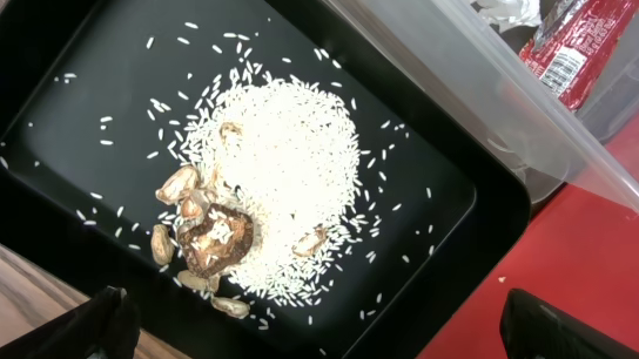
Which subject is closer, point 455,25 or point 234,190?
point 455,25

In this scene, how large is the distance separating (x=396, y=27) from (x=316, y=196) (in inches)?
4.18

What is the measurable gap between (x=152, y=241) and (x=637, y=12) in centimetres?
31.4

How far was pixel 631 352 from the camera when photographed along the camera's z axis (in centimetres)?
6.3

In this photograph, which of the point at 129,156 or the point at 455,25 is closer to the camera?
the point at 455,25

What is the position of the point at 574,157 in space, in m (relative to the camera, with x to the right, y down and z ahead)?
(0.104, -0.009, 0.154)

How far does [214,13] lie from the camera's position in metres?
0.208

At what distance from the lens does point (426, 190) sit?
24.3 cm

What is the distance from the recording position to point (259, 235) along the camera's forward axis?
22.8 cm

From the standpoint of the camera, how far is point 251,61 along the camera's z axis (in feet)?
0.704

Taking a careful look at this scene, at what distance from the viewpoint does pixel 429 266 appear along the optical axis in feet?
0.825

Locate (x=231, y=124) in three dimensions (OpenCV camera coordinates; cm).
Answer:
(-5.0, -3.1, 21.7)

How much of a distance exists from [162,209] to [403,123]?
6.03 inches

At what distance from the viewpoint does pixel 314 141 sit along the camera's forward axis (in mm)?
226

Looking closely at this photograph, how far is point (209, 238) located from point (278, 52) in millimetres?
112

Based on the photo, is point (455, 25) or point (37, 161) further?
point (37, 161)

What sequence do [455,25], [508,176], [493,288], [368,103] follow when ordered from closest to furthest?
[455,25] < [508,176] < [368,103] < [493,288]

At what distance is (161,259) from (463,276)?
18.1 cm

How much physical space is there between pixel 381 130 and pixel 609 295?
0.697 feet

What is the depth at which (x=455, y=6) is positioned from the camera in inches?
4.94

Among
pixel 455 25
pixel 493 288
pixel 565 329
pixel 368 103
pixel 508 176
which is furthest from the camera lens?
pixel 493 288

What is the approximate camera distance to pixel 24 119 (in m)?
0.208

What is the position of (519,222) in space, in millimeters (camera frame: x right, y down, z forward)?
(113, 24, 214)
